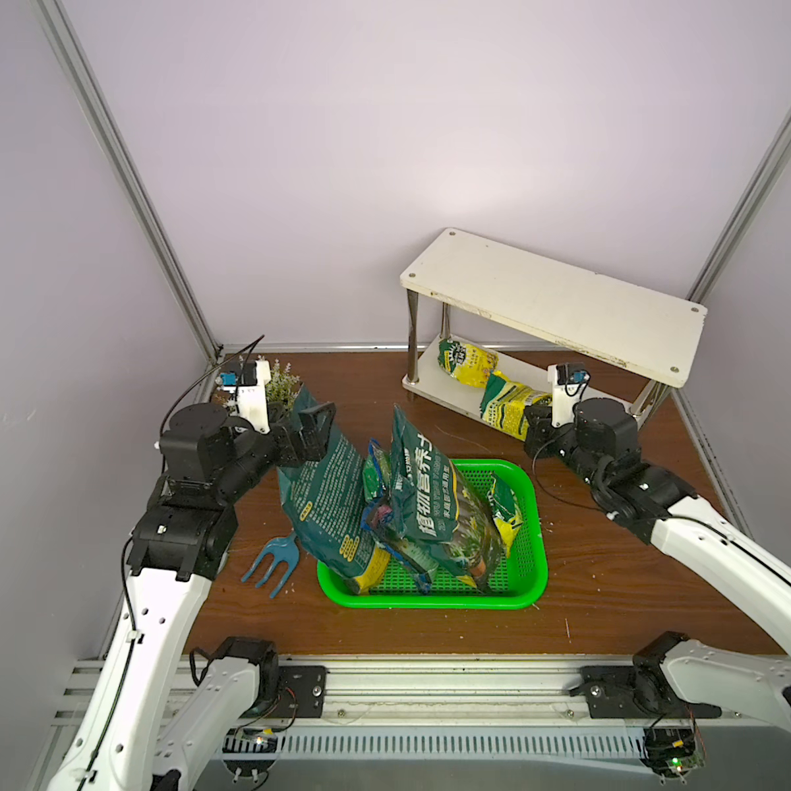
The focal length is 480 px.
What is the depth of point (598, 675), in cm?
75.9
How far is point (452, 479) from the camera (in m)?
0.775
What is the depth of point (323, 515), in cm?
71.2
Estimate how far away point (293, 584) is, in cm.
86.0
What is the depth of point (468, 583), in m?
0.784
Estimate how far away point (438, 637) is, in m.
0.801
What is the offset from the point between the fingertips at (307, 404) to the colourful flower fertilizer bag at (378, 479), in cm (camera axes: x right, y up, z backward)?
9.5, -12.6, -9.3
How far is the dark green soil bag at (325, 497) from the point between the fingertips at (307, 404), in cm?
14.8
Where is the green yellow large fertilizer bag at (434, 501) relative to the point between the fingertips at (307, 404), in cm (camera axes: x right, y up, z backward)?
18.4, -14.9, -3.7
